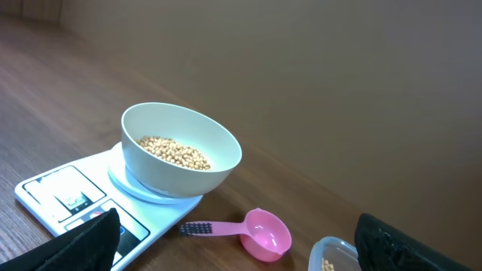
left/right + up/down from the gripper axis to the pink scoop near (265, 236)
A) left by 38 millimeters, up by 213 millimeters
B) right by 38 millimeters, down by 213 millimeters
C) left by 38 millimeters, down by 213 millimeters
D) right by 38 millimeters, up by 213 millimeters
B
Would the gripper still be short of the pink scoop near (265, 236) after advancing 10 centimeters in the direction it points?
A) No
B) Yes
B
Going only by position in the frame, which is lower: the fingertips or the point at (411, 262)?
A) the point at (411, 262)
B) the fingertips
A
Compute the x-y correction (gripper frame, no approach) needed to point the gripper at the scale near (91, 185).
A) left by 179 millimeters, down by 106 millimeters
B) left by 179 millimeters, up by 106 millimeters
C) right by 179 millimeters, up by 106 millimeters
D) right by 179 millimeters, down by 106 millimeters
A
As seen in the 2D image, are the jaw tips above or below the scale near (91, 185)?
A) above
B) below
B
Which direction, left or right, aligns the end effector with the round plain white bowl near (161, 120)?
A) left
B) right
A
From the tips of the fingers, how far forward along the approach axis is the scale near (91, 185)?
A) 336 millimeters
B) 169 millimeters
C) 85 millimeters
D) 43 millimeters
B
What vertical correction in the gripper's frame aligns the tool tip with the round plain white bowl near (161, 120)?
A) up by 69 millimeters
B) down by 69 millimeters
B
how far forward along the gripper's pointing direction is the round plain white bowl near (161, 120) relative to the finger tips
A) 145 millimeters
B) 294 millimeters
B
